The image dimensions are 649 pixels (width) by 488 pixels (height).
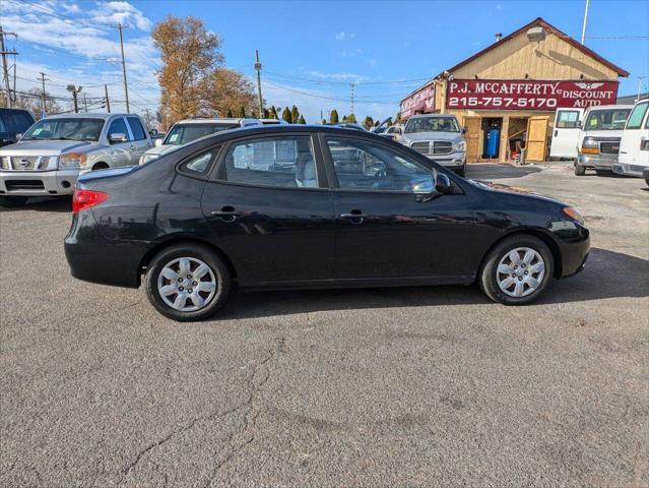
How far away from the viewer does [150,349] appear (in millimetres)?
3348

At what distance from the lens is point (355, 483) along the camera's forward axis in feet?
6.91

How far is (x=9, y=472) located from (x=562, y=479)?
2651 mm

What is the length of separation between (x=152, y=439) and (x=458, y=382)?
188cm

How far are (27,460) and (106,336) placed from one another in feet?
4.58

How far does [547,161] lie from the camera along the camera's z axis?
22.5m

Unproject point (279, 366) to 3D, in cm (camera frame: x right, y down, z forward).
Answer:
(-31, 86, 312)

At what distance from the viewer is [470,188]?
400 centimetres

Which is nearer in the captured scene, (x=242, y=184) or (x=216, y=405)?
(x=216, y=405)

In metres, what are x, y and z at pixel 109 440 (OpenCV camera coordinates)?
(-1.15, 1.05, 2.38)

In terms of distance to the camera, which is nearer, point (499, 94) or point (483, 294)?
point (483, 294)

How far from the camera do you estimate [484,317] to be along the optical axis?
3.90m

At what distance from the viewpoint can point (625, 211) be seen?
893cm

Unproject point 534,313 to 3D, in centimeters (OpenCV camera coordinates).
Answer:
(189, 62, 401)

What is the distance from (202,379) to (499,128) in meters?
24.2

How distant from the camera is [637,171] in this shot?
1078 cm

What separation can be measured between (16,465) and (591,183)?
15276 millimetres

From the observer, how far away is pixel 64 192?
8102 mm

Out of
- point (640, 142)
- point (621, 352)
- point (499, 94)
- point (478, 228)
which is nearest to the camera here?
point (621, 352)

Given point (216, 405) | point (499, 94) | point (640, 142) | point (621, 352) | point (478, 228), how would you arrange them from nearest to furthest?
point (216, 405) → point (621, 352) → point (478, 228) → point (640, 142) → point (499, 94)

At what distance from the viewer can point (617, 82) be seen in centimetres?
2348

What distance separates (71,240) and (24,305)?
100 centimetres

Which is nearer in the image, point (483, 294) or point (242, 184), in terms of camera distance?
point (242, 184)
